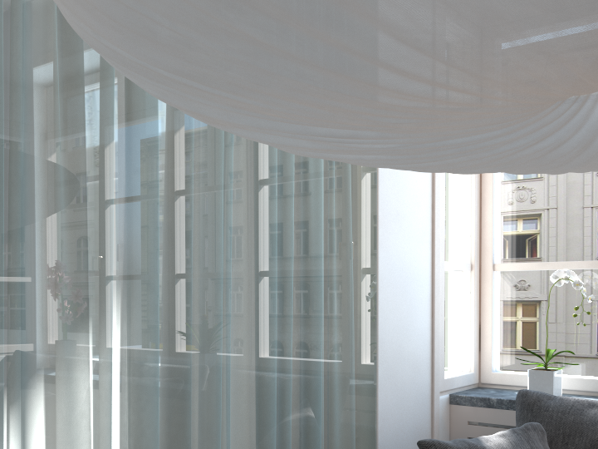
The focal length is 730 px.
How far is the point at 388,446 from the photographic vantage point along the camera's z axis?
8.99 ft

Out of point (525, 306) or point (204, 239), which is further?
point (525, 306)

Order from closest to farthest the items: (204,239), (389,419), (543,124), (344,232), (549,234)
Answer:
(543,124) → (204,239) → (344,232) → (389,419) → (549,234)

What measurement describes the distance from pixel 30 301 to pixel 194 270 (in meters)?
0.51

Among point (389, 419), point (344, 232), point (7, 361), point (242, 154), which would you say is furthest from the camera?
point (389, 419)

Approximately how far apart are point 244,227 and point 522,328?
61999 millimetres

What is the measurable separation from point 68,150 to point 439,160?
88 cm

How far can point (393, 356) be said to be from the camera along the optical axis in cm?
280

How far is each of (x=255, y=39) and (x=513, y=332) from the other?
63.6m

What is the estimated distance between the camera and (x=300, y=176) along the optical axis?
2366 mm

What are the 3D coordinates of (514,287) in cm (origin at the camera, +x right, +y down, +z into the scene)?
(1776, 523, 6166)

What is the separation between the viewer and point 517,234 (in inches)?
2441

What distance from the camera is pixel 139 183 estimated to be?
5.94ft

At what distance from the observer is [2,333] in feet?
4.81

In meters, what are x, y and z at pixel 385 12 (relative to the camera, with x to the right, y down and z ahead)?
(0.07, -0.17, 0.63)

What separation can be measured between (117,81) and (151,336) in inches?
24.3

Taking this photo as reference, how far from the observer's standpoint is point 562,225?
5993 cm

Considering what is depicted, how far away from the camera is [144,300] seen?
1.79m

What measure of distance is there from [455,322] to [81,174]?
115 feet

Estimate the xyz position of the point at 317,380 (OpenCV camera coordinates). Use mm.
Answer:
(63, 510, 2383)

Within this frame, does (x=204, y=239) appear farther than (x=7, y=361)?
Yes

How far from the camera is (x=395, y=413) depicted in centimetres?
280

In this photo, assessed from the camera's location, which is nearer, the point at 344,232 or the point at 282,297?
the point at 282,297
